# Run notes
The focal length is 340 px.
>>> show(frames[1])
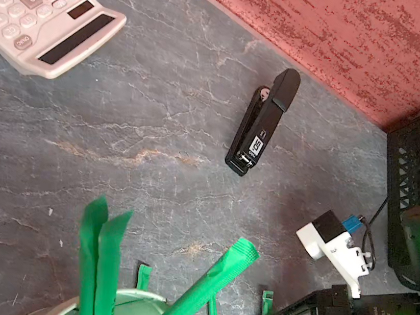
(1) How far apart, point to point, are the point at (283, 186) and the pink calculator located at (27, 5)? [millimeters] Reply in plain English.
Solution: Close to 364 millimetres.
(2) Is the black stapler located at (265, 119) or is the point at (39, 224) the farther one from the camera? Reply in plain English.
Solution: Looks like the black stapler located at (265, 119).
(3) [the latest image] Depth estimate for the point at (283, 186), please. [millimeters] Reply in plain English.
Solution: Around 494 millimetres.
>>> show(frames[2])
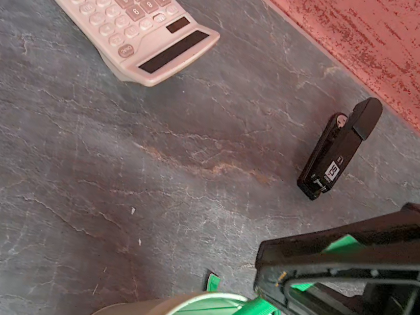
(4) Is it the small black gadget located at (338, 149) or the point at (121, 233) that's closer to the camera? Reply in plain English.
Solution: That's the point at (121, 233).
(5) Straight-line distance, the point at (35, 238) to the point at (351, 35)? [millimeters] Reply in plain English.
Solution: Close to 534 millimetres.
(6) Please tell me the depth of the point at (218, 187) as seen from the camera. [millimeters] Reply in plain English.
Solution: 385 millimetres or so.
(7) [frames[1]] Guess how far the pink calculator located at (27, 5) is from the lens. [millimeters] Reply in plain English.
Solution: 341 millimetres, roughly.
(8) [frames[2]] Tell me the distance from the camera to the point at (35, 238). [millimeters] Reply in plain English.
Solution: The point at (35, 238) sits about 269 millimetres away.
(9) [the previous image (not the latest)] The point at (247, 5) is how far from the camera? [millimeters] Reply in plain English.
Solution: The camera is 583 millimetres from the point at (247, 5).
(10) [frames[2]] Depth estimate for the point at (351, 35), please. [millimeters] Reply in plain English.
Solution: 588 millimetres, roughly.
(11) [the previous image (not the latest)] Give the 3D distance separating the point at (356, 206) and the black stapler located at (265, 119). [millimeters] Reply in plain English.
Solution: About 238 millimetres apart.
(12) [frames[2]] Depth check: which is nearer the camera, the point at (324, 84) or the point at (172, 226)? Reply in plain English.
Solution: The point at (172, 226) is the nearer one.
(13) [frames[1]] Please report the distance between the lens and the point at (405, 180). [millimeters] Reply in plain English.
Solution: 629 millimetres.
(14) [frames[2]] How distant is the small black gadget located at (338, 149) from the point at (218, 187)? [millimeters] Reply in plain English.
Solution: It's about 164 millimetres.
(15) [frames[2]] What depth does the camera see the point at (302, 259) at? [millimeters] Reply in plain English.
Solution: I'd estimate 153 millimetres.
